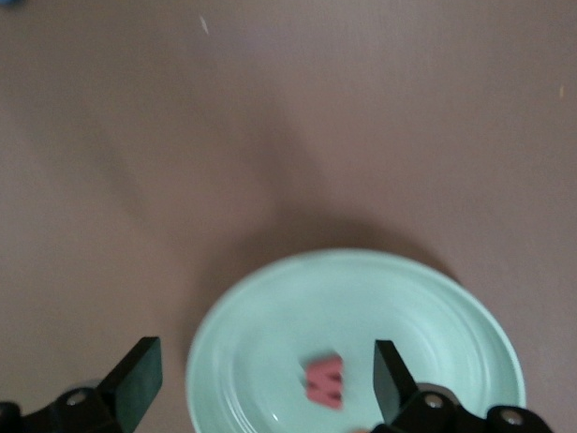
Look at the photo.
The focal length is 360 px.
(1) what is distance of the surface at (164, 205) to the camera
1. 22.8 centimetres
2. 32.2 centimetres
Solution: 1
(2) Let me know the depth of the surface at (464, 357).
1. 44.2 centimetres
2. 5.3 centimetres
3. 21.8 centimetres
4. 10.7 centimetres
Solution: 3
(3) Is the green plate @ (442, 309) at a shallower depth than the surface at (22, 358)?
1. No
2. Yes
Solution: 2
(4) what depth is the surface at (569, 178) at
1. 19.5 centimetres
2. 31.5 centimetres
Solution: 1
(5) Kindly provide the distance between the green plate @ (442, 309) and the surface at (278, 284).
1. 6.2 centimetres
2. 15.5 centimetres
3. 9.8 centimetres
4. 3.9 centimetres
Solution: 3
